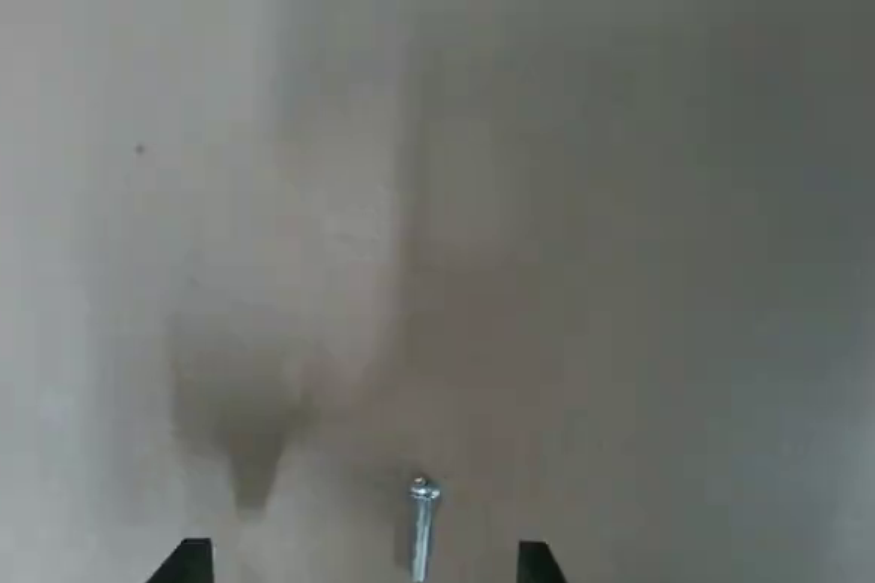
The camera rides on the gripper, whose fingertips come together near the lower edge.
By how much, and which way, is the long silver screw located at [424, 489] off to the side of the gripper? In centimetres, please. right: 1.5
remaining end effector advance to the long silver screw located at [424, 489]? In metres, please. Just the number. 0.015
